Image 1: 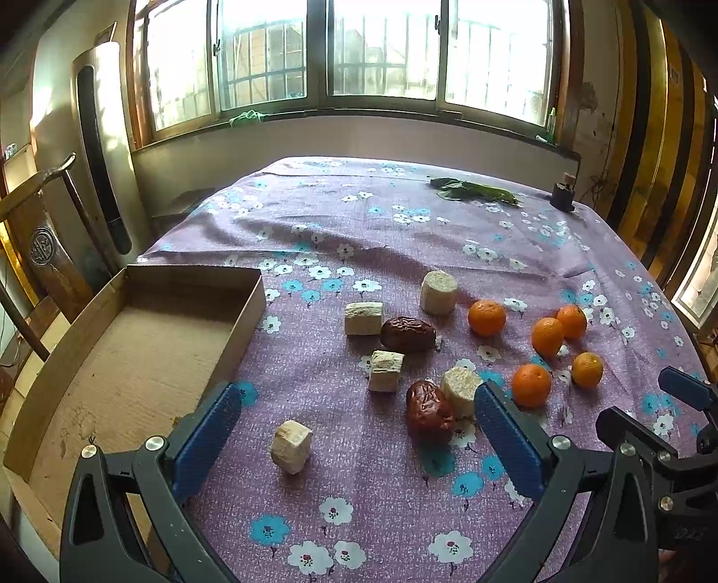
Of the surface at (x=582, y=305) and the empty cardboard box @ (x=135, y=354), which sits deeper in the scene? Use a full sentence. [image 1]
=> Measured from the camera, the farther of the surface at (x=582, y=305) and the empty cardboard box @ (x=135, y=354) is the surface at (x=582, y=305).
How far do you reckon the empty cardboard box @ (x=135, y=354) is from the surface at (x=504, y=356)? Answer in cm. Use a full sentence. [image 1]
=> From the empty cardboard box @ (x=135, y=354) to the surface at (x=504, y=356) it is 34.5 cm.
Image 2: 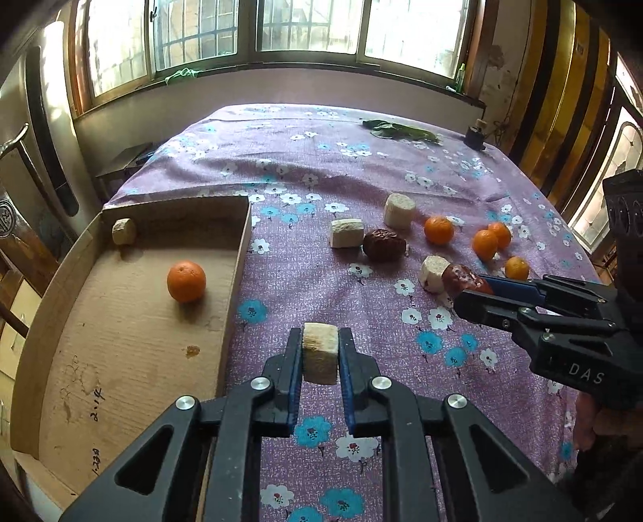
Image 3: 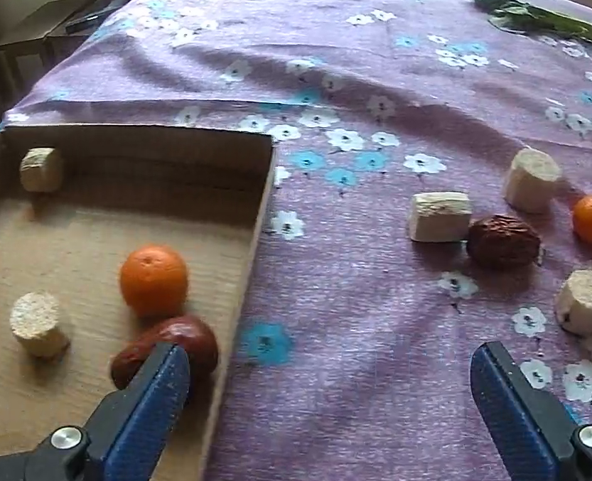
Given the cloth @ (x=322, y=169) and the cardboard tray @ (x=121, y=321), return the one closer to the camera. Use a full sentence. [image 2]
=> Comparing how far the cloth @ (x=322, y=169) and the cardboard tray @ (x=121, y=321) are from the camera, the nearer is the cardboard tray.
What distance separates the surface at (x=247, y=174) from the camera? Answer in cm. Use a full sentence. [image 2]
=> The photo places the surface at (x=247, y=174) at a depth of 32.3 cm.
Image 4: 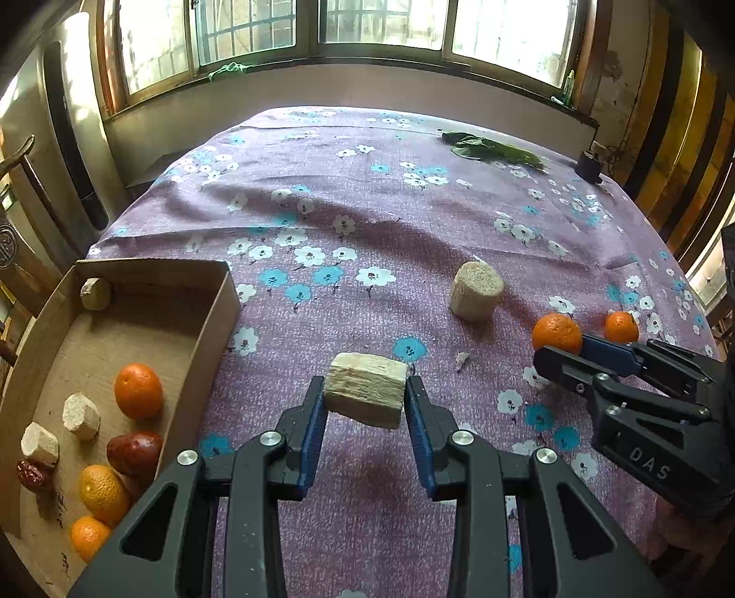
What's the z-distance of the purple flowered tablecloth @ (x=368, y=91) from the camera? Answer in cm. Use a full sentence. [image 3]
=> From where the picture was taken, the purple flowered tablecloth @ (x=368, y=91) is about 31.0 cm away.
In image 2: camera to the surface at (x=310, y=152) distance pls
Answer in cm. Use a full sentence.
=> Looking through the camera, the surface at (x=310, y=152) is about 38.3 cm away.
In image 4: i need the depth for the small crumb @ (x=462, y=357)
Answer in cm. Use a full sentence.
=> The distance between the lens and the small crumb @ (x=462, y=357) is 16.9 cm.
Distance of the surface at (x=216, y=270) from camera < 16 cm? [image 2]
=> no
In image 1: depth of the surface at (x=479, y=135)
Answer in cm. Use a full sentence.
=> The range from the camera to the surface at (x=479, y=135) is 102.4 cm.
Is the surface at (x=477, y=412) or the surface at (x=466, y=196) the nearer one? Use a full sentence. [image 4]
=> Out of the surface at (x=477, y=412) and the surface at (x=466, y=196), closest to the camera is the surface at (x=477, y=412).
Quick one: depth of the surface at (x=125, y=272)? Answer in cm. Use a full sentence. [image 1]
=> The photo places the surface at (x=125, y=272) at a depth of 24.8 cm.
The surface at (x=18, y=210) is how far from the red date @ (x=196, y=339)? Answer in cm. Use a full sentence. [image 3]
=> The segment joining the red date @ (x=196, y=339) and the surface at (x=18, y=210) has a length of 17.8 cm.
